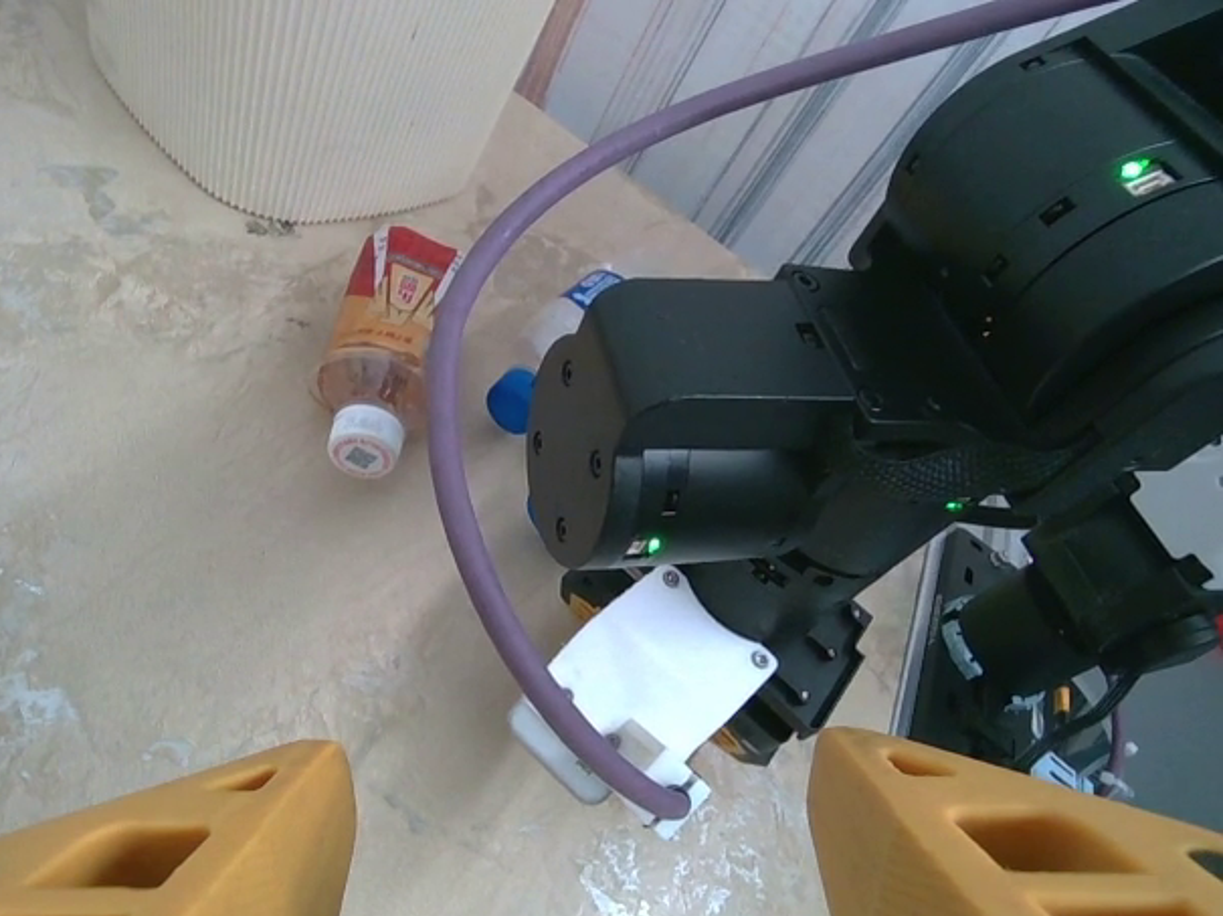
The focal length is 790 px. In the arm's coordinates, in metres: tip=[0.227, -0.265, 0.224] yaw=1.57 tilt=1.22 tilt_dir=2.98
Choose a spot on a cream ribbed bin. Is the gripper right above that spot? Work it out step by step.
Cream ribbed bin: at (308, 110)
Where the gripper would land: below the picture
Gap right in the picture ≈ -0.091 m
Gap up in the picture ≈ 0.354 m
Picture right, in the arm's axes = (cos(yaw), sin(yaw)) = (cos(1.57), sin(1.57)) = (0.001, 1.000)
Picture up, in the arm's axes = (-sin(yaw), cos(yaw)) = (-1.000, 0.001)
Move = gap right * picture right + gap up * picture up = -0.091 * (0.001, 1.000) + 0.354 * (-1.000, 0.001) = (-0.354, -0.091) m
Goal = tip + move = (0.227, -0.265) + (-0.354, -0.091) = (-0.127, -0.356) m
Length of the move = sqrt((-0.354)^2 + (-0.091)^2) = 0.366 m
Lined up (within 0.02 m)? 0.366 >= 0.02, so no
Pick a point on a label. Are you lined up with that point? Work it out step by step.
Label: at (403, 271)
Where the gripper would land: below the picture
Gap right in the picture ≈ -0.026 m
Gap up in the picture ≈ 0.283 m
Picture right, in the arm's axes = (cos(yaw), sin(yaw)) = (cos(1.57), sin(1.57)) = (0.001, 1.000)
Picture up, in the arm's axes = (-sin(yaw), cos(yaw)) = (-1.000, 0.001)
Move = gap right * picture right + gap up * picture up = -0.026 * (0.001, 1.000) + 0.283 * (-1.000, 0.001) = (-0.283, -0.026) m
Goal = tip + move = (0.227, -0.265) + (-0.283, -0.026) = (-0.056, -0.291) m
Length of the move = sqrt((-0.283)^2 + (-0.026)^2) = 0.284 m
Lined up (within 0.02 m)? 0.284 >= 0.02, so no
